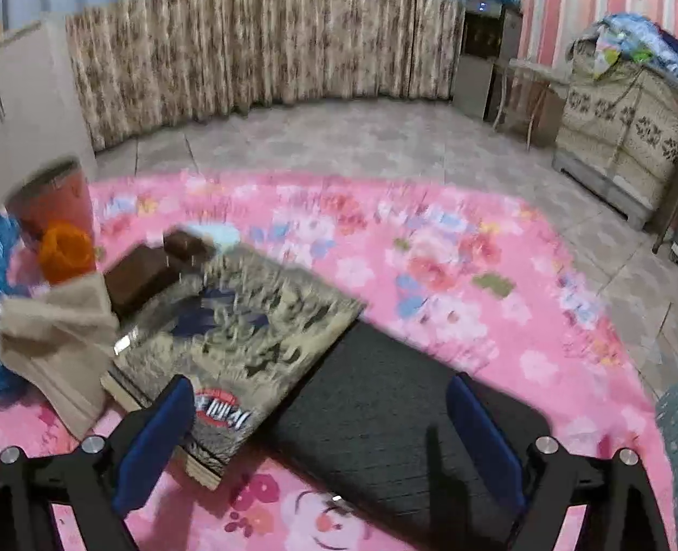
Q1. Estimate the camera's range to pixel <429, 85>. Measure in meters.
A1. 2.378 meters

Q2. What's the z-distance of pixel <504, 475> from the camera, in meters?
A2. 0.064 meters

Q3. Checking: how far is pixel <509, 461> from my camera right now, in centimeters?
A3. 6.4 centimeters

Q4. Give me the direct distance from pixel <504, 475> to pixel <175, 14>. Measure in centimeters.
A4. 222.1 centimeters

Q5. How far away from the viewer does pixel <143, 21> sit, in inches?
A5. 48.8 inches

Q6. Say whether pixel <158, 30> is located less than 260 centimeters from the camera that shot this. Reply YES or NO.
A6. YES

